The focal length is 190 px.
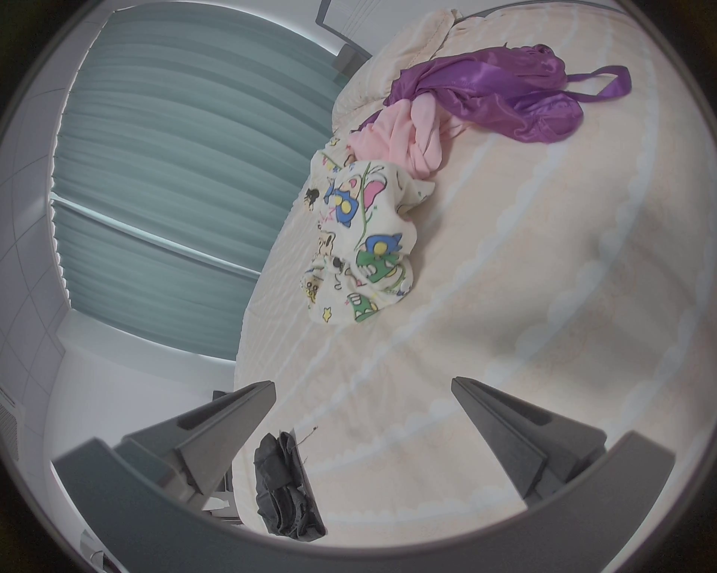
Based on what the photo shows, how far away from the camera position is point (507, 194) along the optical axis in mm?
133

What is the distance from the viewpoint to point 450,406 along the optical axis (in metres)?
0.125

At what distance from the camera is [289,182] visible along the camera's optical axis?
1.272 meters

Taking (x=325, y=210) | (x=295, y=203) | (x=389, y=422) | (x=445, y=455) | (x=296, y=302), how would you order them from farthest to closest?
(x=295, y=203), (x=296, y=302), (x=325, y=210), (x=389, y=422), (x=445, y=455)

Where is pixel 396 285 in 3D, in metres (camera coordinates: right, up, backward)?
(0.036, 0.001, -0.181)

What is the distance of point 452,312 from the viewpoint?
0.495 feet

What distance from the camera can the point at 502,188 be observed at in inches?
5.43

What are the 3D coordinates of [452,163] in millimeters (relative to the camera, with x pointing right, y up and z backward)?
(112, 147, -193)

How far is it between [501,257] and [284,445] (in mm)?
429

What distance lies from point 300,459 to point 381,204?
0.394m

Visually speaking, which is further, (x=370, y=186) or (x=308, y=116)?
(x=308, y=116)

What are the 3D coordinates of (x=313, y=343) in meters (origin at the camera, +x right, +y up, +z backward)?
(-0.079, -0.099, -0.329)

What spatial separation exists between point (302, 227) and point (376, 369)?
584mm

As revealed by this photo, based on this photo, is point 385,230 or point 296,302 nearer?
point 385,230

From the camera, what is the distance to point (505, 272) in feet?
0.406

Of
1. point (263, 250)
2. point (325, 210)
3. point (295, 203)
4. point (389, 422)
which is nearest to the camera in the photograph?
point (389, 422)

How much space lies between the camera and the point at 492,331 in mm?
120

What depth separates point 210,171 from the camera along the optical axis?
1016 millimetres

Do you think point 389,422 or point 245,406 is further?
point 389,422

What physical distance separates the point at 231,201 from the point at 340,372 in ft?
4.988

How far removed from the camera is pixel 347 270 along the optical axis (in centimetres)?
24.1

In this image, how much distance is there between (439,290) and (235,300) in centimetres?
205.3

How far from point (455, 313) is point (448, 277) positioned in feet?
0.110
